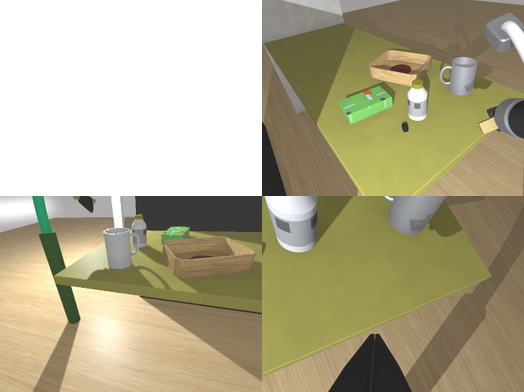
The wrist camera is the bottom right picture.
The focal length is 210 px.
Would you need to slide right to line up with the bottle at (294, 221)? no
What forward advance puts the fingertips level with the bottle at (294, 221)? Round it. 14 cm along the approach axis.
